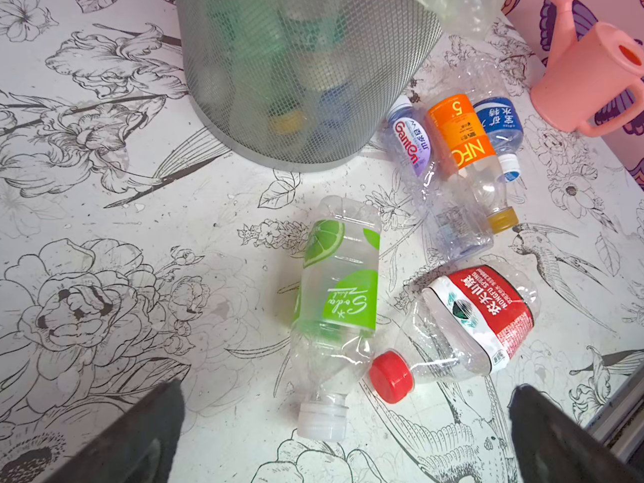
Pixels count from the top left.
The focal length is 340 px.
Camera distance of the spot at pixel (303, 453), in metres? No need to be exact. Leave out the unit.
0.25
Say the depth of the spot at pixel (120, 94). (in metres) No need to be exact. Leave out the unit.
0.32
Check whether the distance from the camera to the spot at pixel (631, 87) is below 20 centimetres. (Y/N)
N
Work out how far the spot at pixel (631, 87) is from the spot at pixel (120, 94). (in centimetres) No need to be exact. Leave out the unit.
64
